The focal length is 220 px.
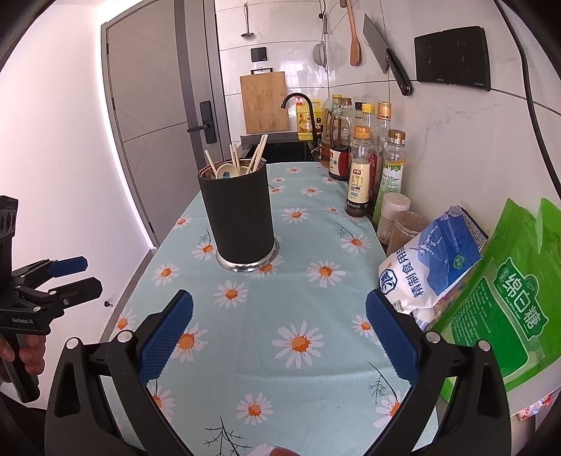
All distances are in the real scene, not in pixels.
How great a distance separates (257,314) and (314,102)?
3.723 ft

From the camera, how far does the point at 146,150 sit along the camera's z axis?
1255 mm

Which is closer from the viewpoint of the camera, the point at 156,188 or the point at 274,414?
the point at 274,414

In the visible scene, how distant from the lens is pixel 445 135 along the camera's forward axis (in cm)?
22.7

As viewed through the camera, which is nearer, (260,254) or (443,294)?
(443,294)

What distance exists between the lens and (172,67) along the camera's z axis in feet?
3.03

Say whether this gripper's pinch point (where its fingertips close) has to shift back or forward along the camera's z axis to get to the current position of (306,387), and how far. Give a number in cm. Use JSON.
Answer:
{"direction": "forward", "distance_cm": 6.9}

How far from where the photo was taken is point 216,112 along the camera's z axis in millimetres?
1119

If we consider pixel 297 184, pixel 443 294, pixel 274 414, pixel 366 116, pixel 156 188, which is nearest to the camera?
pixel 274 414

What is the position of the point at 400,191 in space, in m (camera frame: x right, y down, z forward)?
(0.266, -0.090, 0.408)

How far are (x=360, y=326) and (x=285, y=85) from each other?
1.20m

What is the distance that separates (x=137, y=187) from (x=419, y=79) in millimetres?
1812

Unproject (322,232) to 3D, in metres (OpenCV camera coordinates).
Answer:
(0.088, -0.001, 0.432)

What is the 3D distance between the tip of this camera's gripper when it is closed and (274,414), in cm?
16.7

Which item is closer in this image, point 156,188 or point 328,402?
point 328,402

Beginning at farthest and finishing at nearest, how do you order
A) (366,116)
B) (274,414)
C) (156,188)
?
(156,188) → (366,116) → (274,414)

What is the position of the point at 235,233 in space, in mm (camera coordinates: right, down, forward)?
(-66, 1, 326)

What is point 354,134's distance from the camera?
15.05 inches

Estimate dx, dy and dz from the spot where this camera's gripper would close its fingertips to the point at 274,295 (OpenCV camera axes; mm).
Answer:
(-7, 57, 186)

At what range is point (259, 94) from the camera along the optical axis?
1029 millimetres

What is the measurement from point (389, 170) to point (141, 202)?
5.805 feet

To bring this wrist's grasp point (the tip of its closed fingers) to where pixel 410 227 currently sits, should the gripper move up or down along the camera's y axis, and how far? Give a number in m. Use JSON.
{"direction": "up", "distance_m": 0.045}

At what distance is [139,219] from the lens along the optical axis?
1598 millimetres

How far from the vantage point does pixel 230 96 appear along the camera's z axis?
1.06 meters

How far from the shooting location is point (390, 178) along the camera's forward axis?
0.36m

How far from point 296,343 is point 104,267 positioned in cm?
160.9

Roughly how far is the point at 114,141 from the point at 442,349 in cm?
187.4
